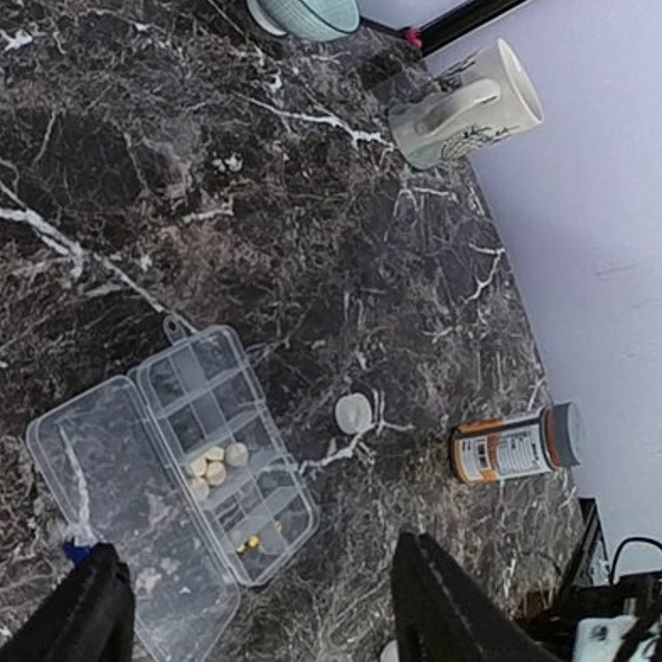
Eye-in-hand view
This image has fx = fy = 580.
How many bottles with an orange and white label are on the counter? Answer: Just one
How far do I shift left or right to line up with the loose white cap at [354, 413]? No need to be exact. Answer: Right 64 millimetres.
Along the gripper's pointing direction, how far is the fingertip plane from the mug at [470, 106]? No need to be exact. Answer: Approximately 407 millimetres.
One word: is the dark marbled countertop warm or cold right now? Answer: Unknown
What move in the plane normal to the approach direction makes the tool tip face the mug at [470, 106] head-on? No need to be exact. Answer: Right 180 millimetres / up 21 millimetres.
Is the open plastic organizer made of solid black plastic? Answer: No, the organizer is clear, see-through plastic.
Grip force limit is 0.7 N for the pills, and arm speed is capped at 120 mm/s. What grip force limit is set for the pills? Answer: The grip force limit for the pills is 0.7 N.
